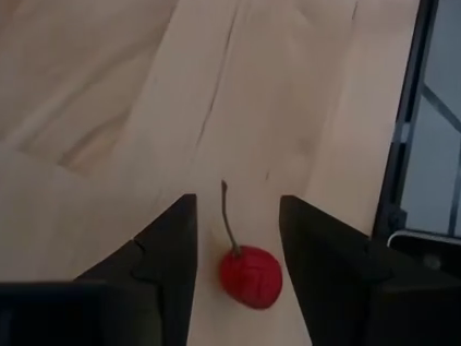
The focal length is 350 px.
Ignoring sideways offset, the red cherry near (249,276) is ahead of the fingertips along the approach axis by 1.8 cm.
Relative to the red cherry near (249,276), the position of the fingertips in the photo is higher.
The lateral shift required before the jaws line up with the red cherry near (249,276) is 0.6 cm to the right.
